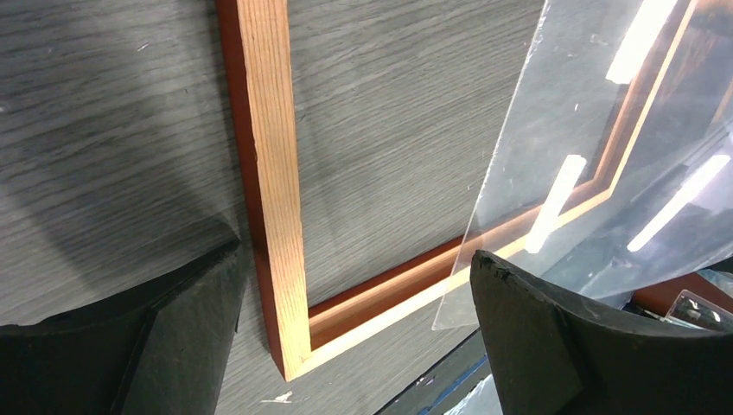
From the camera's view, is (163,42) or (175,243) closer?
(163,42)

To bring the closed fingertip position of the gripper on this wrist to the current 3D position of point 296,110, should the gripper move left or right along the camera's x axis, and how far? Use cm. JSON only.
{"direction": "left", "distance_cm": 2.3}

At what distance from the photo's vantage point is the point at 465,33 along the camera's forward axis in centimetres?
17.3

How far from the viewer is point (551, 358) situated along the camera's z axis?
0.084 m

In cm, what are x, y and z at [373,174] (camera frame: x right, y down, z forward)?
(0.4, -1.6, 17.9)

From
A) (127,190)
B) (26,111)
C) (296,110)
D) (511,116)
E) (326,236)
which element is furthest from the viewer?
(511,116)

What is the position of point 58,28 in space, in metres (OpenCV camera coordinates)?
(-0.076, -0.044, 0.091)

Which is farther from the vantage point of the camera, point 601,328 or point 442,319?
point 442,319

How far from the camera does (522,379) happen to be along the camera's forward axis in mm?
100

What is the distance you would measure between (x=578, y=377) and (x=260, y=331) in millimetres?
144

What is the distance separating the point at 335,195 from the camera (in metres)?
0.170

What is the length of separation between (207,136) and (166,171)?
0.018 metres

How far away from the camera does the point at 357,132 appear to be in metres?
0.161

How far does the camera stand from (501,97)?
8.31 inches

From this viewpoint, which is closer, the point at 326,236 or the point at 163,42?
the point at 163,42

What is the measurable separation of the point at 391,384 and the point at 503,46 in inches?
9.85

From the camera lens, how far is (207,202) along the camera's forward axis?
0.442 feet

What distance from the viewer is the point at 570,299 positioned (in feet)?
0.299

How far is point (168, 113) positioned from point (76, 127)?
0.077ft

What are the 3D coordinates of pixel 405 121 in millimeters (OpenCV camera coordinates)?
(19, -41, 175)

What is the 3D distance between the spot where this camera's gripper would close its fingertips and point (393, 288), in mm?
76

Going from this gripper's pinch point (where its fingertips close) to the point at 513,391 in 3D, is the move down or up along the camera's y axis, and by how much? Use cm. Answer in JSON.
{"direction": "down", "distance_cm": 3.4}

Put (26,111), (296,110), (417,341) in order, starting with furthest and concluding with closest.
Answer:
(417,341), (296,110), (26,111)

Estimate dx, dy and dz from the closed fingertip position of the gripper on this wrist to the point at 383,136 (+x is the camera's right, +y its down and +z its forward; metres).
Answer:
(0.011, -0.051, 0.022)

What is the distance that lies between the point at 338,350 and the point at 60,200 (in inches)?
5.46

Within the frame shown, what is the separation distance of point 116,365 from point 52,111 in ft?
0.235

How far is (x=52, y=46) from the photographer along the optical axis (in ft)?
0.302
